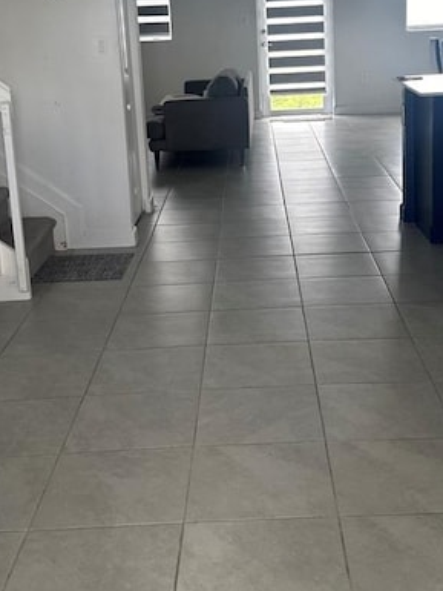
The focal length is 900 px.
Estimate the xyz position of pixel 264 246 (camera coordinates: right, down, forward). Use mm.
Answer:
(264, -304, 5464)

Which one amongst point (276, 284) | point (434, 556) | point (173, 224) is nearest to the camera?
point (434, 556)

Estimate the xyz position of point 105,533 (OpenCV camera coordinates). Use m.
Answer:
(-0.32, 0.66, 2.62)

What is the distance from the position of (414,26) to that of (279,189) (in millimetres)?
4724

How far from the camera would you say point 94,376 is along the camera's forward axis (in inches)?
145

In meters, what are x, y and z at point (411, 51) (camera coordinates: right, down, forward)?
(2.34, -3.00, 10.72)

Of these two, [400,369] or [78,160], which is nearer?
[400,369]

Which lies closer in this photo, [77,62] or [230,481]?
[230,481]

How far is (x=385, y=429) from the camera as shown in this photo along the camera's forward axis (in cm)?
310

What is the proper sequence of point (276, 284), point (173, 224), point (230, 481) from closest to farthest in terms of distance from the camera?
point (230, 481)
point (276, 284)
point (173, 224)

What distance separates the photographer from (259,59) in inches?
428

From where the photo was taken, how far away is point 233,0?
10.6 meters

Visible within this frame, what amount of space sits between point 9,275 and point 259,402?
1.85 meters

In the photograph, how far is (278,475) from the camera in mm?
2856

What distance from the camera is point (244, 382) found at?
3.55 meters

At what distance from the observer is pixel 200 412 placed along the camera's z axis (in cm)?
332

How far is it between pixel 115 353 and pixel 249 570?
5.45 ft

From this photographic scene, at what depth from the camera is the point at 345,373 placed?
357cm

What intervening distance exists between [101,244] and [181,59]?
229 inches

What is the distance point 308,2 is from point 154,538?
363 inches

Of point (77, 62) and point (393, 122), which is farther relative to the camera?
point (393, 122)

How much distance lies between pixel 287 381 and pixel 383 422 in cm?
51

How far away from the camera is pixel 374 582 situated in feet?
7.63
